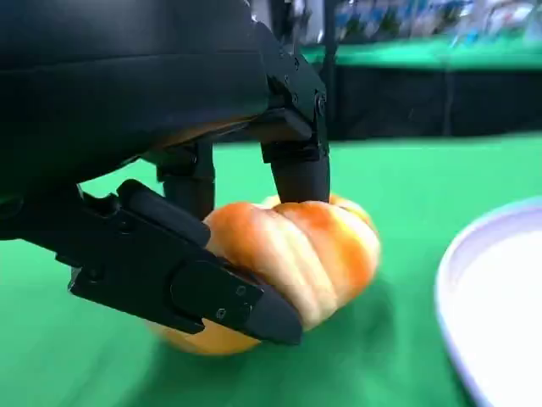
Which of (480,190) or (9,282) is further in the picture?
(480,190)

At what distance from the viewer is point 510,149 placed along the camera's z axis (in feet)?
1.195

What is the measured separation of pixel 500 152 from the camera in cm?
35.9

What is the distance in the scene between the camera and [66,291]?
8.28 inches

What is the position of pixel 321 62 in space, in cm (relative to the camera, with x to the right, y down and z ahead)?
(9.4, -29.4, 68.4)

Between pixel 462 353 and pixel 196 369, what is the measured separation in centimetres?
10.4

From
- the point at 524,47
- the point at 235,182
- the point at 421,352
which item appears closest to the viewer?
the point at 421,352

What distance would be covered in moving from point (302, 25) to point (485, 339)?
143.5cm

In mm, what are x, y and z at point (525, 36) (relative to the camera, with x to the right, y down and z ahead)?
(485, -327, 640)

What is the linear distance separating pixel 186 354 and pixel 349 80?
0.661 m

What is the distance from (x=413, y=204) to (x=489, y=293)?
12.1 centimetres

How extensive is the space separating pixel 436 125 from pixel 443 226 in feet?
1.773

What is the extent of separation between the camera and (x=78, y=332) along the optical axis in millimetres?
173

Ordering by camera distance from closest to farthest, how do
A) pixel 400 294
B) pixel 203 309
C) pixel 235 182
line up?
pixel 203 309, pixel 400 294, pixel 235 182

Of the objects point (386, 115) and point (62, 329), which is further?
point (386, 115)

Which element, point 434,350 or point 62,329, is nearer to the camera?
point 434,350

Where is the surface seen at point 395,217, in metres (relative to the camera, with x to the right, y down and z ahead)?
(0.090, 0.010, 0.251)

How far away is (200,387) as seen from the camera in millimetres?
134

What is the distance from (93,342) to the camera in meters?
0.165

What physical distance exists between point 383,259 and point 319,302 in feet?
0.315

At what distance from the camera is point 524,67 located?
24.29 inches

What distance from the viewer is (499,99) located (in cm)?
64.6

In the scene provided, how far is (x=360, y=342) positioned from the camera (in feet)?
0.480
